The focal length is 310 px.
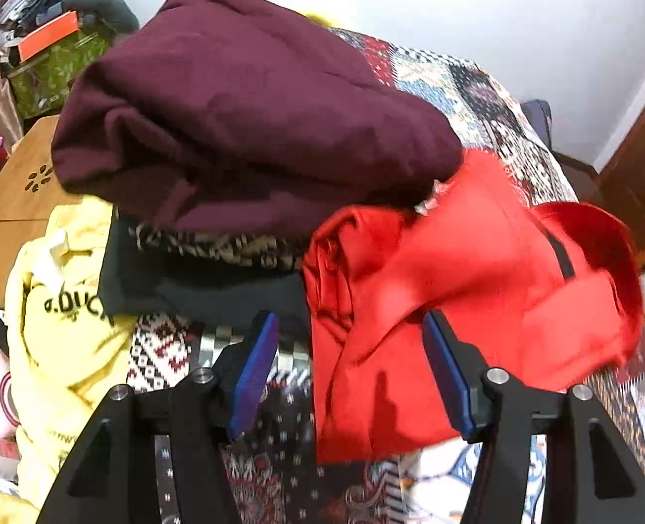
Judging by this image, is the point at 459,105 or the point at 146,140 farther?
the point at 459,105

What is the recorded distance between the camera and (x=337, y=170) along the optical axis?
0.166 m

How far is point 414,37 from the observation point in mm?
959

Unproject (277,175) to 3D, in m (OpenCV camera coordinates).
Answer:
(-0.025, -0.047, 0.162)

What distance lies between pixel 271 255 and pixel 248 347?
0.135 meters

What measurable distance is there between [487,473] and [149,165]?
0.177 meters

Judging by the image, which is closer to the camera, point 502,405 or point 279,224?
point 502,405

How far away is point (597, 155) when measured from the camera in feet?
4.416

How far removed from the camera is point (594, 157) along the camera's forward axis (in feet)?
4.480

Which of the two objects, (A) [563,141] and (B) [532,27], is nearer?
(B) [532,27]

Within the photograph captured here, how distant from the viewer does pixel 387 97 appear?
174 millimetres

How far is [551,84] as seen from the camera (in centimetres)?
101.2

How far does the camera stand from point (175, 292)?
0.208m

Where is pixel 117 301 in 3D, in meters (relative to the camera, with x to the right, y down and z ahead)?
(-0.166, 0.035, 0.202)

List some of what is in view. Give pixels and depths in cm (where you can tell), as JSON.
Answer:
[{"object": "red garment", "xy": [454, 287]}, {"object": "wooden board", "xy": [19, 188]}, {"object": "maroon garment", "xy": [251, 109], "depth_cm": 12.9}, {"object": "yellow garment", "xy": [63, 317]}, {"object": "patchwork bedspread", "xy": [499, 109], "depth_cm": 47.5}]

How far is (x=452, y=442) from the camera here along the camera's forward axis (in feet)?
0.602

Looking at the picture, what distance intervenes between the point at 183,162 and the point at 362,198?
0.380ft

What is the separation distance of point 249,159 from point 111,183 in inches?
3.05
